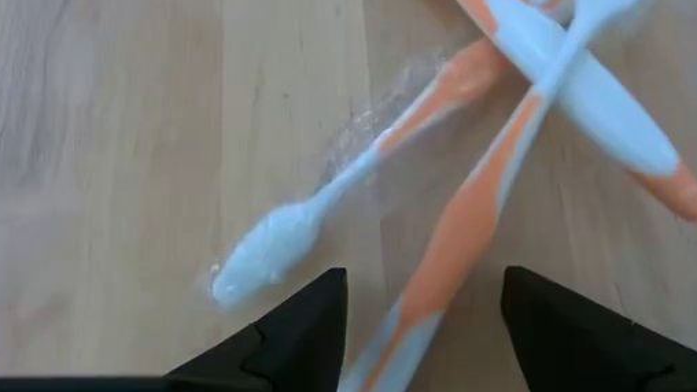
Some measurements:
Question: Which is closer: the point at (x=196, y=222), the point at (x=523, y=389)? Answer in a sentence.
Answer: The point at (x=523, y=389) is nearer.

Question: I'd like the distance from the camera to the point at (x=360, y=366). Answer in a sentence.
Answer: I'd estimate 9.9 centimetres.

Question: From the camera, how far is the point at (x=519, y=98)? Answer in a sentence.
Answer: It's about 10.4 centimetres away.

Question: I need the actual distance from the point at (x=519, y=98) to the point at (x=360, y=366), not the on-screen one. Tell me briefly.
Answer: Around 7.3 centimetres, point to point.

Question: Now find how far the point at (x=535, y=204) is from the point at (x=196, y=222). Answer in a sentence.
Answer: It's about 8.3 centimetres.

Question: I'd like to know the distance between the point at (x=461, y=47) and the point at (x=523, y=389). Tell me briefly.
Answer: Close to 8.1 centimetres.

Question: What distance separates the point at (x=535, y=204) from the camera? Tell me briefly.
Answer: Approximately 9.8 centimetres.

